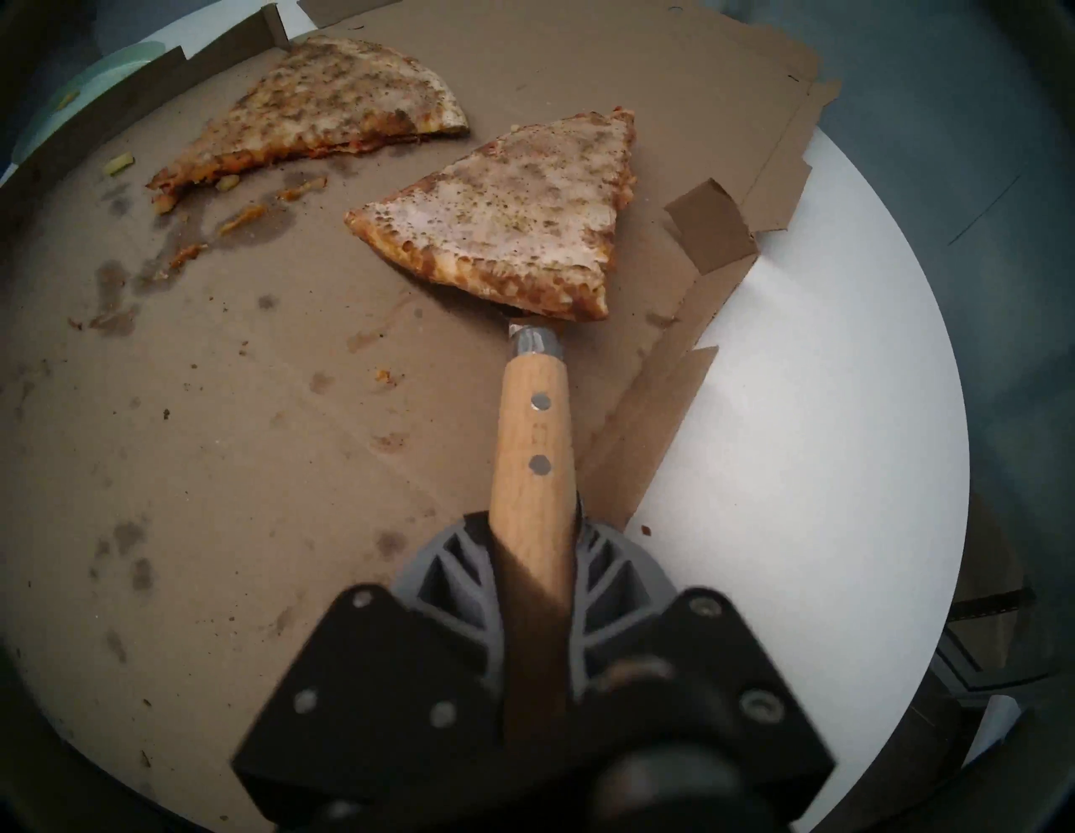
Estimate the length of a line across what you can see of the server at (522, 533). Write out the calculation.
Real size ~ 2.1 cm
Endpoints: (491, 533), (576, 534)
Size in the image = sqrt((576 - 491)**2 + (534 - 533)**2) = 85 px
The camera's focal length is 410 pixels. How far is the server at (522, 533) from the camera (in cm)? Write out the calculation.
Depth = focal length * real size / size in the image = 410 * 2.1 / 85 = 10.1 cm
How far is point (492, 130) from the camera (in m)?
0.264
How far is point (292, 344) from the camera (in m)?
0.176
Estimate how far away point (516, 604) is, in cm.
8.8
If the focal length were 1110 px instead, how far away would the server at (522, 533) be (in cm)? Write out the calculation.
Depth = focal length * real size / size in the image = 1110 * 2.1 / 85 = 27.4 cm
